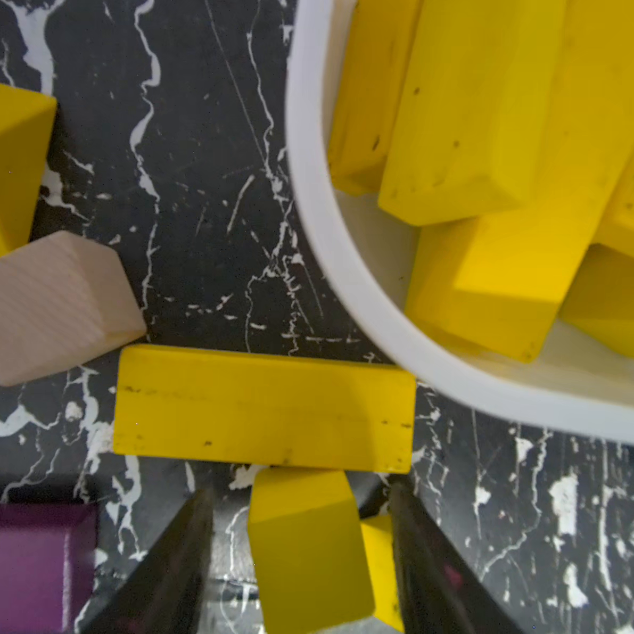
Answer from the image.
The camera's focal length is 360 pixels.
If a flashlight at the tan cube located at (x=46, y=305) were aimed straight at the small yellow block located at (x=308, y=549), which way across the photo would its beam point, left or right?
right
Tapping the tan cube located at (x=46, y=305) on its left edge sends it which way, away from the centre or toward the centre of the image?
toward the centre
